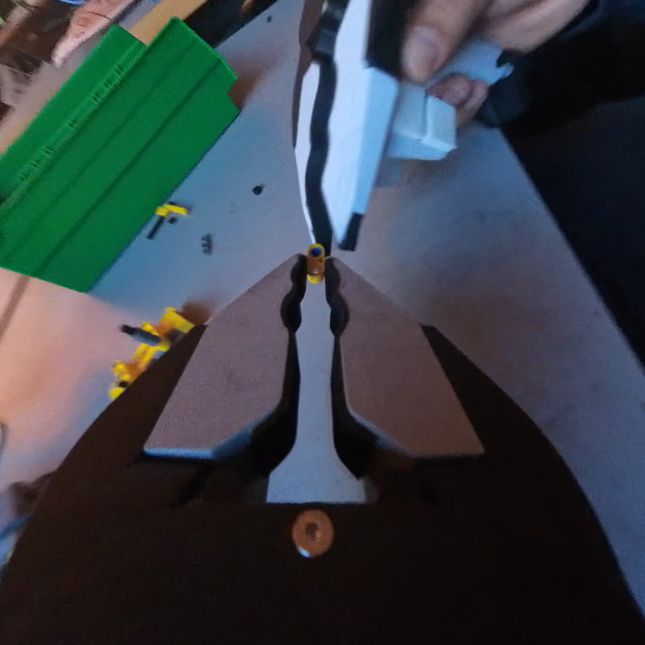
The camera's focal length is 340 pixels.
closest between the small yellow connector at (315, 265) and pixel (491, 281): small yellow connector at (315, 265)
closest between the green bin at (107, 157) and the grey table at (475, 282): grey table
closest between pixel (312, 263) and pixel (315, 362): pixel (312, 263)
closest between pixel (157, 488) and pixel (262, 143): pixel (157, 488)
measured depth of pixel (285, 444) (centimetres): 7.9
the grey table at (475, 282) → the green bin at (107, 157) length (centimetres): 33.6
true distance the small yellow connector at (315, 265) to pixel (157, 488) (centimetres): 9.7
